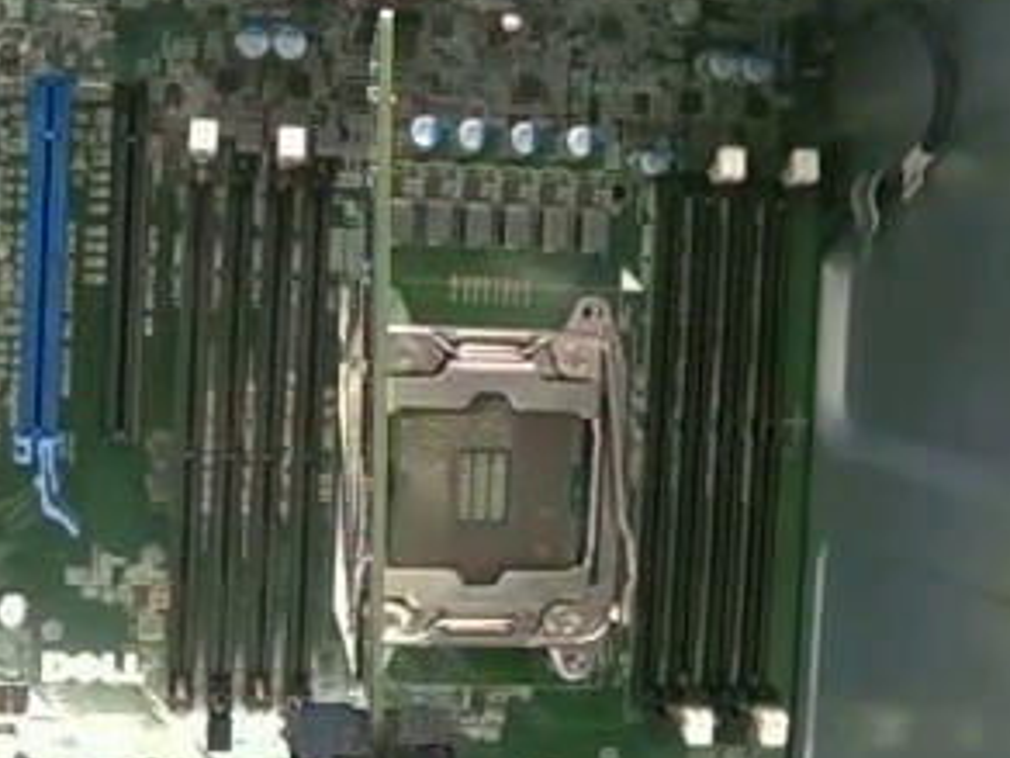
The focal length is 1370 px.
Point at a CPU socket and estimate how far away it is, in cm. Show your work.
Location: (506, 420)
Edge pixels: (506, 330), (506, 645)
Span in the image = 645 - 330 = 315 px
Physical span: about 8.3 cm
Distance = focal length * physical span / span in the image = 1370 * 8.3 / 315 = 36.1 cm
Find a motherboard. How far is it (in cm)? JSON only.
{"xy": [160, 344], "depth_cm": 35.3}
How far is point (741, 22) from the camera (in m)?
0.367
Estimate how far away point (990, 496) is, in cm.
29.3
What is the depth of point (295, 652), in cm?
35.7
